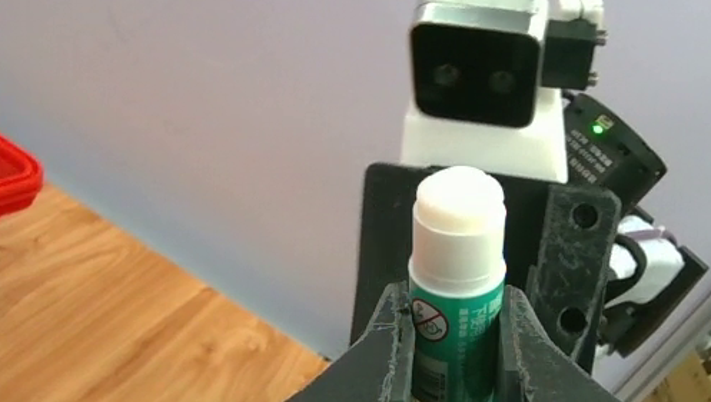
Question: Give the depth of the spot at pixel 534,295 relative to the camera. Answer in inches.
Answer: The spot at pixel 534,295 sits 7 inches from the camera.

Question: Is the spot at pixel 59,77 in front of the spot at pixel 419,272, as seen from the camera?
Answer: no

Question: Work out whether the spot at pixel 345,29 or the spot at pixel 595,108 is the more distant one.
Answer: Of the spot at pixel 345,29 and the spot at pixel 595,108, the camera is farther from the spot at pixel 345,29.

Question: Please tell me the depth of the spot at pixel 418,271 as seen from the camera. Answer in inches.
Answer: The distance between the lens and the spot at pixel 418,271 is 5 inches.

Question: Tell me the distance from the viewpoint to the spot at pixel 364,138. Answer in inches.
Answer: The camera depth at the spot at pixel 364,138 is 32 inches.

